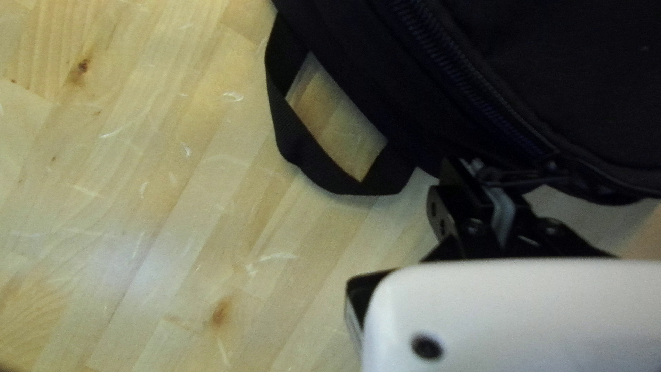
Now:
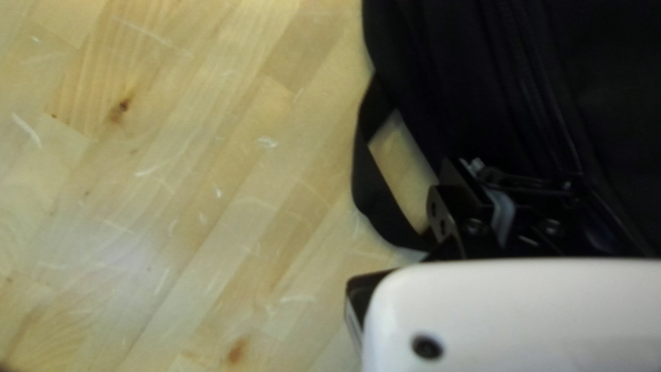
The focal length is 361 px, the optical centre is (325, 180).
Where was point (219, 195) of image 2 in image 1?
[188, 154]
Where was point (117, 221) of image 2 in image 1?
[87, 186]
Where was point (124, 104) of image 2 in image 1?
[83, 65]
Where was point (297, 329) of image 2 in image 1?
[280, 288]
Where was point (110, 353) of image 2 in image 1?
[92, 321]
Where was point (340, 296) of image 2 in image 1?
[320, 252]
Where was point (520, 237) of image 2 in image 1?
on the gripper
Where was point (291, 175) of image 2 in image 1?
[259, 129]
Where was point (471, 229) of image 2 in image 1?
on the gripper
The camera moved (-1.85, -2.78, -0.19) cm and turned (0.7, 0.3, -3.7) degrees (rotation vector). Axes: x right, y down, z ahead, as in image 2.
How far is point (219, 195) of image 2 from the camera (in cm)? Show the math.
Same point in image 1: (188, 154)
Lens distortion: small
Without the rotation = (188, 154) rotated by (-0.7, -0.3, 3.7) degrees = (188, 150)
Parallax in y = 150 − 195 = -45 px
Pixels from centre = 150 − 180 = -30 px
Depth = (focal length × move down − pixels from centre × move ahead) ÷ parallax = (361 × (-2.78) − (-30) × (-0.19)) ÷ (-45) = (-1003.58 − 5.7) ÷ (-45) = -1009.28 ÷ (-45) = 22.4 cm
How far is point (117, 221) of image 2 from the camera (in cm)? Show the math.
Same point in image 1: (87, 186)
Lens distortion: small
Without the rotation = (87, 186) rotated by (-0.7, -0.3, 3.7) degrees = (84, 175)
Parallax in y = 175 − 221 = -46 px
Pixels from centre = 175 − 180 = -5 px
Depth = (focal length × move down − pixels from centre × move ahead) ÷ parallax = (361 × (-2.78) − (-5) × (-0.19)) ÷ (-46) = (-1003.58 − 0.95) ÷ (-46) = -1004.53 ÷ (-46) = 21.8 cm
